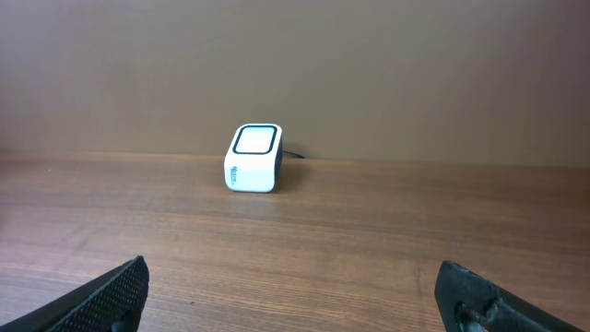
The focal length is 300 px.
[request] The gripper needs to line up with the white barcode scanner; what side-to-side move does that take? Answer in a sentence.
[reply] Taken left-right from the claw, the white barcode scanner is located 2.7 inches to the left.
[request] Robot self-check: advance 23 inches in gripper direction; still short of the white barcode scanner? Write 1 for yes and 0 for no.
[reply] 0
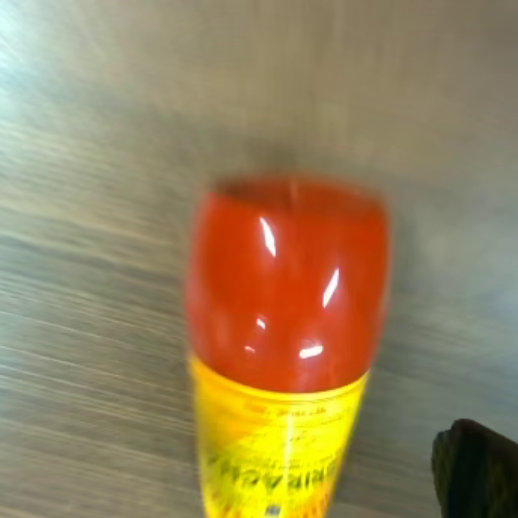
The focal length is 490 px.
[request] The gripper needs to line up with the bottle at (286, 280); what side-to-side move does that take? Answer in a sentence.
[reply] Taken left-right from the claw, the bottle is located 0.8 inches to the right.
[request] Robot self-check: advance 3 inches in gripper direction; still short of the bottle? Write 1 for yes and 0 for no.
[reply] 0
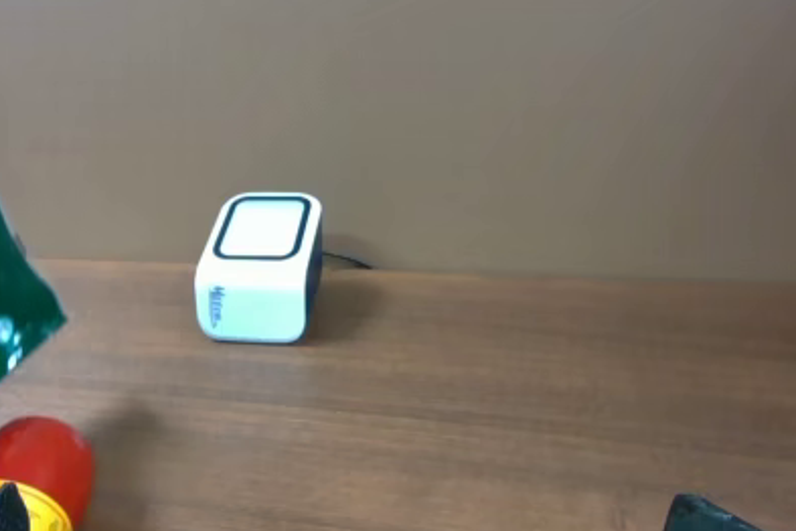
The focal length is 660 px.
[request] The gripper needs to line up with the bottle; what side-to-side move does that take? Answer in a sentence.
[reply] Taken left-right from the claw, the bottle is located 5.9 inches to the left.
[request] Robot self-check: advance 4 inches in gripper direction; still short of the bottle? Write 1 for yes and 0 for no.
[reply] 1
